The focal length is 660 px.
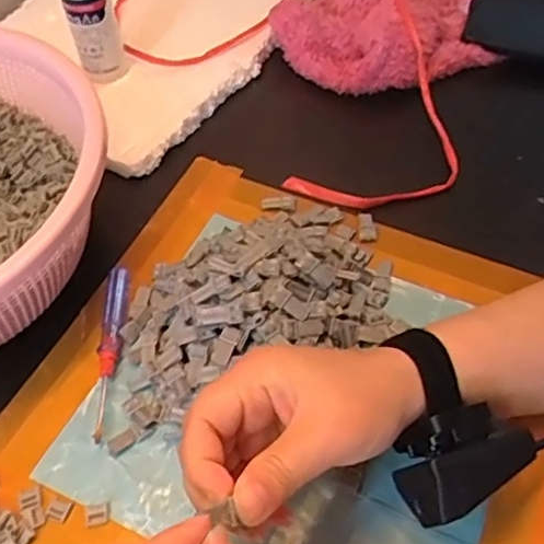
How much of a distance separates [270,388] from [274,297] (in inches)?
4.38

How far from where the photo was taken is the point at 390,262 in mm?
470

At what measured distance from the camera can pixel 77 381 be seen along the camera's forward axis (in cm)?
42.0

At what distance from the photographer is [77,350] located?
0.430m

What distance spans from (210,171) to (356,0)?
7.84 inches

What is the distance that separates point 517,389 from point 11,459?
0.955 ft

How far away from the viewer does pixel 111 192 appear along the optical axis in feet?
1.741

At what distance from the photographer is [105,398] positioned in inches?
16.24

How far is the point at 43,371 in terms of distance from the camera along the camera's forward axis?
0.419 metres

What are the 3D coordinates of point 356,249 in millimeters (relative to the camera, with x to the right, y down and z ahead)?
(58, -16, 457)

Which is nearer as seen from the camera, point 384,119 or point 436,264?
point 436,264

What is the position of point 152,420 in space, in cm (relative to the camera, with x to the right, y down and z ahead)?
(-7.2, 9.0, 39.8)

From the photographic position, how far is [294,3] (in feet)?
1.814

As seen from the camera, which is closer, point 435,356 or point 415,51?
point 435,356

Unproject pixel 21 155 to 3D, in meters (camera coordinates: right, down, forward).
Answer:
(-0.184, -0.085, 0.484)

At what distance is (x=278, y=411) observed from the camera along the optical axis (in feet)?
0.987

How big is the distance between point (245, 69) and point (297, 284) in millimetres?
239

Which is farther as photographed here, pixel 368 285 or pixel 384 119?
pixel 384 119

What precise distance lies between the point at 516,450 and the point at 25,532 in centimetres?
26.3

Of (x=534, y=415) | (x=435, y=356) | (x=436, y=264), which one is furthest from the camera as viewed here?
(x=436, y=264)

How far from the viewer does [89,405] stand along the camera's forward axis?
0.408 m

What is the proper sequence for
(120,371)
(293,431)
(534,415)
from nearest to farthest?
(293,431) → (534,415) → (120,371)

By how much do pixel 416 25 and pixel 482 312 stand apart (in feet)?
0.932
